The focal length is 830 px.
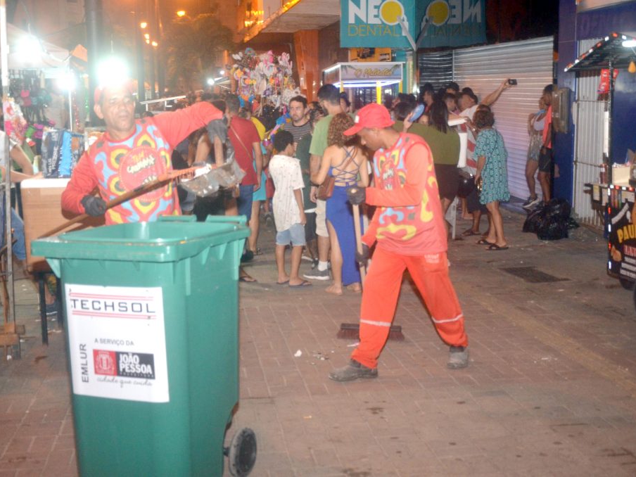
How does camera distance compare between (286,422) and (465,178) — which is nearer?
(286,422)

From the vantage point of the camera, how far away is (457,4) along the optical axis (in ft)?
52.1

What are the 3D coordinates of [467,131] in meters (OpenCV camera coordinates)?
(2.26, -1.61, 12.49)

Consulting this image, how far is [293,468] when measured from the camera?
4591 millimetres

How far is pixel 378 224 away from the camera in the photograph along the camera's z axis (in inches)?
235

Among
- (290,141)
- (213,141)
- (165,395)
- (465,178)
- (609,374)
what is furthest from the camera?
(465,178)

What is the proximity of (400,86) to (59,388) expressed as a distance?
14005mm

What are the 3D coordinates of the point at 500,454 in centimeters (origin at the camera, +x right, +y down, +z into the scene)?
(104, 123, 472)

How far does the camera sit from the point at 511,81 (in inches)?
560

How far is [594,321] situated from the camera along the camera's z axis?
7.50 m

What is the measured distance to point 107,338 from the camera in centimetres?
374

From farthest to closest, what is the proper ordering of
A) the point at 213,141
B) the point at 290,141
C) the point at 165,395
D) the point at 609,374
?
the point at 290,141, the point at 609,374, the point at 213,141, the point at 165,395

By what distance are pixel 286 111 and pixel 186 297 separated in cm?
1196

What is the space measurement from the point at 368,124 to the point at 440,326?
161 centimetres

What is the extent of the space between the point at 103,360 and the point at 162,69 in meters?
50.0

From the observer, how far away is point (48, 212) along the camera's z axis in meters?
6.76

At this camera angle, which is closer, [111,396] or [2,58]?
[111,396]

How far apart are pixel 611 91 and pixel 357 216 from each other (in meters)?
3.14

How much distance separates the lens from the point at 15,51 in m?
15.8

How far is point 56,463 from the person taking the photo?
472 centimetres

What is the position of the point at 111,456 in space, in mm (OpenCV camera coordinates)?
(-960, 1015, 3852)

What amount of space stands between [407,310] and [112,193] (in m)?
3.85

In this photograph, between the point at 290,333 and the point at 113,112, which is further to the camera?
the point at 290,333
